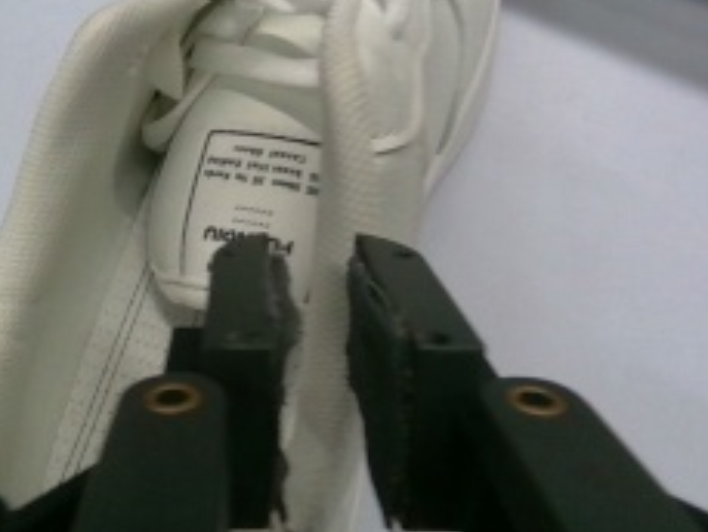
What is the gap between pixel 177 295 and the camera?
0.484ft

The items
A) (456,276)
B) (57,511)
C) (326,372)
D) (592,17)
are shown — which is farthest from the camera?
(592,17)

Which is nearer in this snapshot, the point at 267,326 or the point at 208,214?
the point at 267,326

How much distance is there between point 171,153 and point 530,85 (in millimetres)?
142

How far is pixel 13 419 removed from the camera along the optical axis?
12.2 centimetres

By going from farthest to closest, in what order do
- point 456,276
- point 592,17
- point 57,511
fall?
1. point 592,17
2. point 456,276
3. point 57,511

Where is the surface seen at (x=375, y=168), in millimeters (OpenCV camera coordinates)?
(3, -18, 125)

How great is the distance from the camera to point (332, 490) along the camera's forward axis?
109 millimetres

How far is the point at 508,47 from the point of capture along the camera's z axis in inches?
10.09

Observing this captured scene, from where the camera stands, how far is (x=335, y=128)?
0.406 feet

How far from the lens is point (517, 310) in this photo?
206 millimetres

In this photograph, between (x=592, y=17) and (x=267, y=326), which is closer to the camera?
(x=267, y=326)

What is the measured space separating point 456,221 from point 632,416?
0.244 feet

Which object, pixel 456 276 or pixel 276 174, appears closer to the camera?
pixel 276 174

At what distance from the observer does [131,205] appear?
0.533 feet

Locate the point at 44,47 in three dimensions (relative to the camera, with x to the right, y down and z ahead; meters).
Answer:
(-0.131, -0.093, 0.267)

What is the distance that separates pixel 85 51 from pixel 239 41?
4.6 centimetres

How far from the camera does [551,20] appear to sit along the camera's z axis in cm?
26.2

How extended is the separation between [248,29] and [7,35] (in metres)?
0.170

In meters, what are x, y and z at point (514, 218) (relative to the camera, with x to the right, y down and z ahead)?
(0.049, -0.015, 0.221)

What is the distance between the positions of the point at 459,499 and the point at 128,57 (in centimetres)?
10.9

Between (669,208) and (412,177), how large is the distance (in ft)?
0.391

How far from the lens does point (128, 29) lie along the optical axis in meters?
0.132
